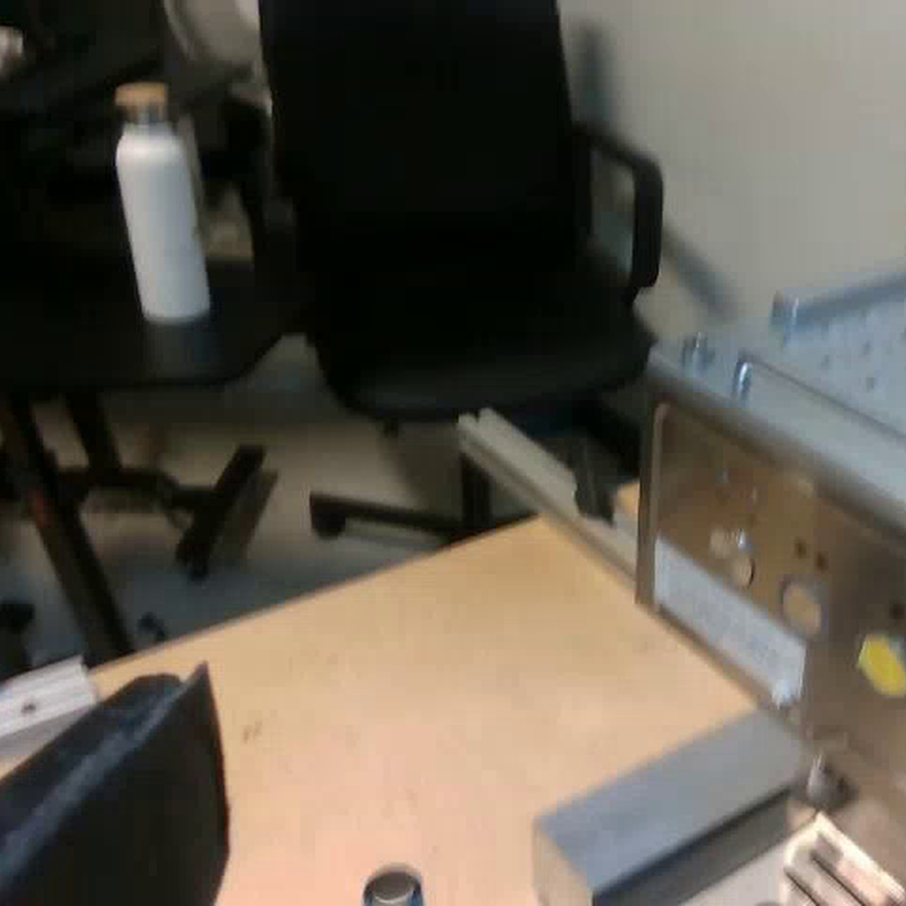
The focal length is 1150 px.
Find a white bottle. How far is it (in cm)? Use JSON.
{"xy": [161, 199], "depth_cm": 124.7}
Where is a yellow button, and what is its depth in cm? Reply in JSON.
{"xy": [882, 661], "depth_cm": 31.0}
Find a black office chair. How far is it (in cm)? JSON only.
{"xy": [463, 227], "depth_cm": 178.4}
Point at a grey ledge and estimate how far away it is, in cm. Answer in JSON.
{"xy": [671, 812], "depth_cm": 55.0}
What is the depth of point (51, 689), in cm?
66.7
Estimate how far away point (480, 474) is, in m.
1.90
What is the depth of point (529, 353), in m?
1.58
